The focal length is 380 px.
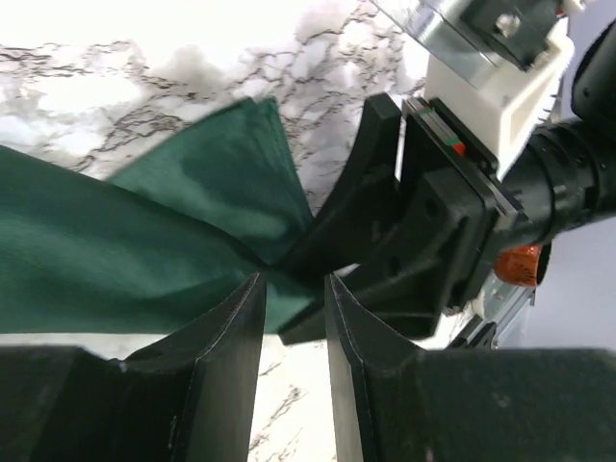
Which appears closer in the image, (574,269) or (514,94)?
(514,94)

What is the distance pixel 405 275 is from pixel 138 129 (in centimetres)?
12.8

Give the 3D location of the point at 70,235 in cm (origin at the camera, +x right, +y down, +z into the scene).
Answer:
(-8.5, 0.0, 13.2)

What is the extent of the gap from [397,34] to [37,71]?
237 millimetres

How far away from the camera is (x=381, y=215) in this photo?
20.2cm

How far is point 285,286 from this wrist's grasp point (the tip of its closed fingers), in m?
0.054

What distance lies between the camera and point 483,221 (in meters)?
0.133

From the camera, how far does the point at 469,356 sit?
0.112 feet

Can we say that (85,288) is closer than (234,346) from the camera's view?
No

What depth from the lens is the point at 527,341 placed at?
2.502 ft

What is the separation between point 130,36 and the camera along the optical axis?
0.151m

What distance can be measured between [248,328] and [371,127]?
108mm

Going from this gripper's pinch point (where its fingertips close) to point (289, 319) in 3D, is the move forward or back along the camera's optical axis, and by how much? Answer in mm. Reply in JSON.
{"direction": "forward", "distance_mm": 48}

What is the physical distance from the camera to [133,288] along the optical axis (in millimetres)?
148

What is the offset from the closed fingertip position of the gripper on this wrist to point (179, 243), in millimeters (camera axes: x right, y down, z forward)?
(-49, -15, 11)

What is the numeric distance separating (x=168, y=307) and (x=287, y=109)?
127 millimetres

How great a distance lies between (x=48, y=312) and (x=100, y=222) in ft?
0.120

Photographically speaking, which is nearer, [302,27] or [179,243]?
[179,243]

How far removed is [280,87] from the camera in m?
0.211

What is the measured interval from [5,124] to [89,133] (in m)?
0.026

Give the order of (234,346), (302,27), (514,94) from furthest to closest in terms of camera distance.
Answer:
(302,27)
(514,94)
(234,346)

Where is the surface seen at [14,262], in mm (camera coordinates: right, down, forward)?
(-98, 9, 124)

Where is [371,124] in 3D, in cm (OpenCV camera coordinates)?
(2.7, -5.0, 17.0)

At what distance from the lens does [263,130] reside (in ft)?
0.673

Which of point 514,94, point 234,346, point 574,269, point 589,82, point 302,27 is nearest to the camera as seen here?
point 234,346

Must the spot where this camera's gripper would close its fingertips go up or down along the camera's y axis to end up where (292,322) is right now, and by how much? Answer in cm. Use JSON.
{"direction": "down", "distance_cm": 2.6}

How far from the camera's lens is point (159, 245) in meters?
0.153
